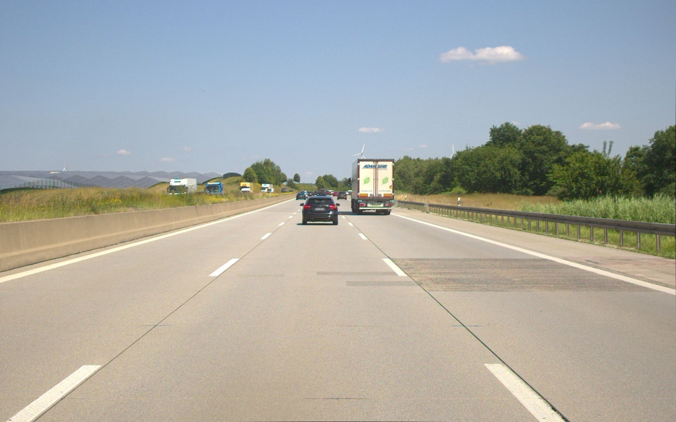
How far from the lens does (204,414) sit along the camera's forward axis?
27.4 ft

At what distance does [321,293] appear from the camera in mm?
18356

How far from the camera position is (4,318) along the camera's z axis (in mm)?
14513

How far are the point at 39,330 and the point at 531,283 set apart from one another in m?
9.66

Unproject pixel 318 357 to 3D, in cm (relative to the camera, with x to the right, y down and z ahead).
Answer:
(-17, 141, 1137)

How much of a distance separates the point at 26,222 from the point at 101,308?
390 inches

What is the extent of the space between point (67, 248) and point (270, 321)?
15.0 meters

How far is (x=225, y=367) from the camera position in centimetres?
1052

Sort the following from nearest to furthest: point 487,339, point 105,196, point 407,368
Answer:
point 407,368
point 487,339
point 105,196

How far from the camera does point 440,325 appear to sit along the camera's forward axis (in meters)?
14.0

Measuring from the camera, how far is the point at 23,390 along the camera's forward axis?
9346 mm

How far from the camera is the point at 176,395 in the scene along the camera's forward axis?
905 cm

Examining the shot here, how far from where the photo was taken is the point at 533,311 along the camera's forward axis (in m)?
15.7

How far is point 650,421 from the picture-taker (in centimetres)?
809

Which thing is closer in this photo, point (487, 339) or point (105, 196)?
point (487, 339)

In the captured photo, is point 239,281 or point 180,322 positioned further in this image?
point 239,281

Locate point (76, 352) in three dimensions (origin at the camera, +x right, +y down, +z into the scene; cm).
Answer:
(-251, 140, 1165)

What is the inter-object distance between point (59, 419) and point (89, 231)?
23574 mm

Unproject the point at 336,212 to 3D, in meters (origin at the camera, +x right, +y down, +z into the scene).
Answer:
(0.04, 0.29, 57.37)

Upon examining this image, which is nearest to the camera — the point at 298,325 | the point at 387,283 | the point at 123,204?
the point at 298,325

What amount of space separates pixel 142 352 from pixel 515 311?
5.96 metres

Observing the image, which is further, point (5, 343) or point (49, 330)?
point (49, 330)

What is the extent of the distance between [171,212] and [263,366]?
37.2m
